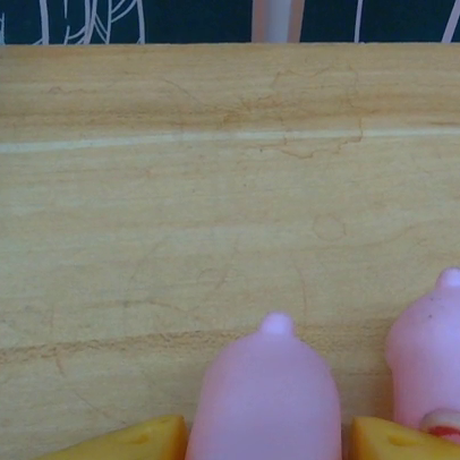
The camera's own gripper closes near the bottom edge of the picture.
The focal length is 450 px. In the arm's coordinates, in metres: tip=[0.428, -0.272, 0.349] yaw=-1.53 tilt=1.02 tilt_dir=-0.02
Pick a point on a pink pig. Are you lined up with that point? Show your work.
Pink pig: at (264, 397)
Spot straight below the gripper: (268, 437)
Offset right in the image ≈ -0.002 m
Offset up in the image ≈ 0.003 m
Image right, in the arm's axes = (cos(yaw), sin(yaw)) = (cos(-1.53), sin(-1.53)) = (0.041, -0.999)
Image up, in the arm's axes = (-sin(yaw), cos(yaw)) = (0.999, 0.041)
Move = offset right * image right + offset up * image up = -0.002 * (0.041, -0.999) + 0.003 * (0.999, 0.041) = (0.003, 0.002) m
Target = tip + move = (0.428, -0.272) + (0.003, 0.002) = (0.431, -0.270) m
Length of the move = sqrt(0.003^2 + 0.002^2) = 0.004 m
Lined up (within 0.02 m)? 0.004 < 0.02, so yes
